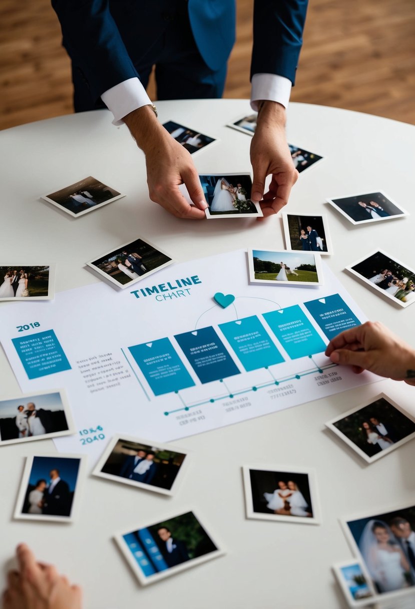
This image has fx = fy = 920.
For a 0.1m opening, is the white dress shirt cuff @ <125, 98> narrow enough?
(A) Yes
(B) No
A
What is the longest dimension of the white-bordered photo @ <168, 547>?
0.1m
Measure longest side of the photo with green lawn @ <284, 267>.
0.1m
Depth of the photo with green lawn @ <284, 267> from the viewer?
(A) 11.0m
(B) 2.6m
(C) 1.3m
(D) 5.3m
C
